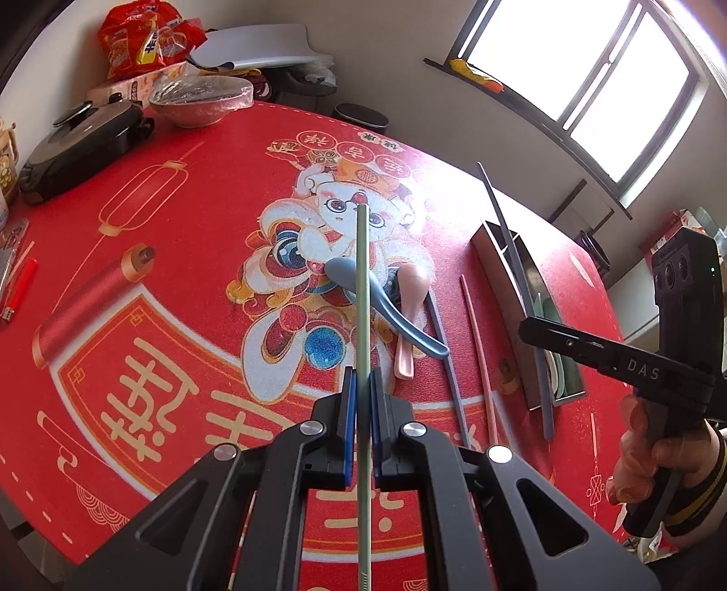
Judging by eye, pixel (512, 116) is 36.4 inches from the camera.
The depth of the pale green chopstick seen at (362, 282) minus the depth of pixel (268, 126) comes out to -11.2 inches.
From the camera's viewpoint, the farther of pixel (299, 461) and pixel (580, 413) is pixel (580, 413).
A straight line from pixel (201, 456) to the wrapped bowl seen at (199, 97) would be 19.1 inches long.
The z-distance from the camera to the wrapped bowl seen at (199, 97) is 11.9 inches.
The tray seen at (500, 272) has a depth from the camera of 13.2 inches.
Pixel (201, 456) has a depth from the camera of 5.9 inches.
